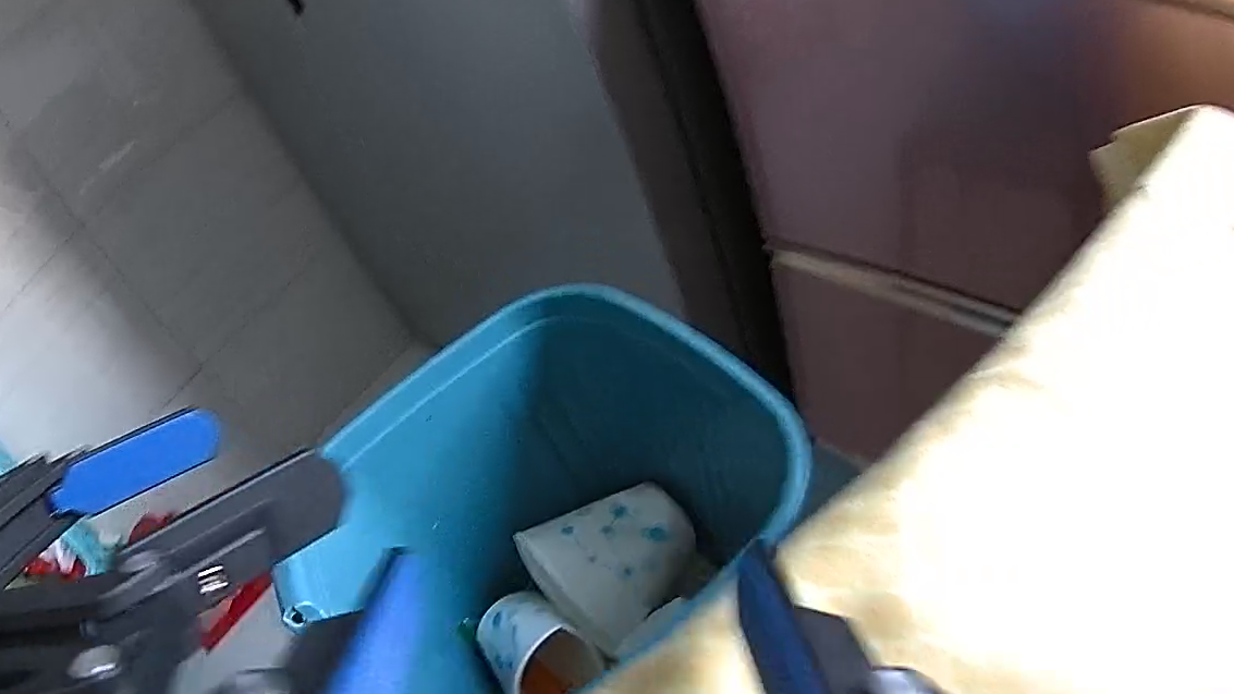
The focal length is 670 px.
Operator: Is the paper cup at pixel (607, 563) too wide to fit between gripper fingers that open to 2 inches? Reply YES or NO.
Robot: YES.
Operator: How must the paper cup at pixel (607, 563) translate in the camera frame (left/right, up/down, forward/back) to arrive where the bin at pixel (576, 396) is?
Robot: Left: 0.6 inches, up: 3.4 inches, forward: 0.6 inches.
